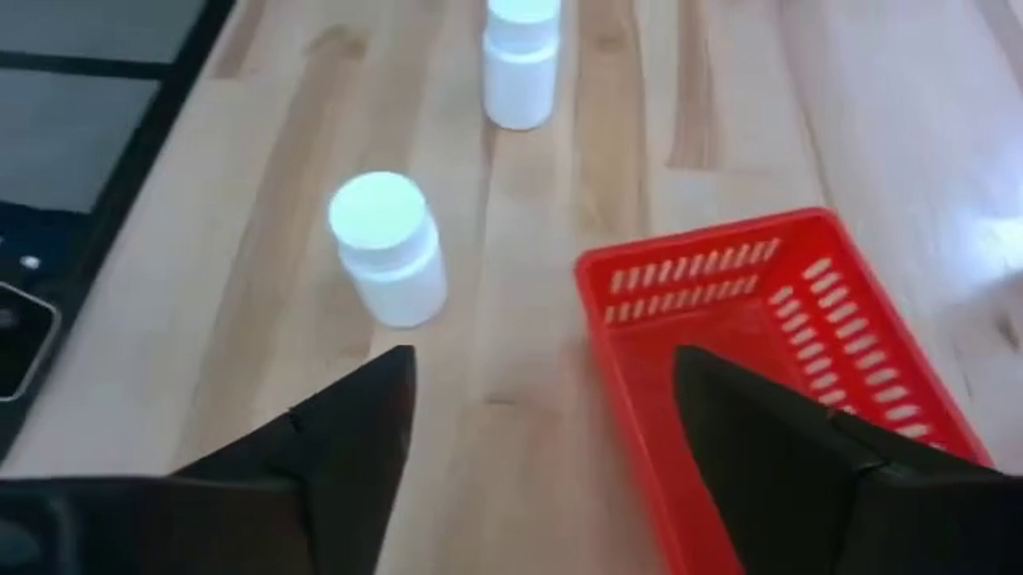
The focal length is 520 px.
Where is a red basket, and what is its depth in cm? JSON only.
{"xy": [758, 288], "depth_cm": 24.6}
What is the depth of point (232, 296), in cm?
25.1
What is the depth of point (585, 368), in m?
0.24
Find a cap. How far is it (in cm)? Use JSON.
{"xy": [378, 213], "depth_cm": 19.1}
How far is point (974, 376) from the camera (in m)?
0.24
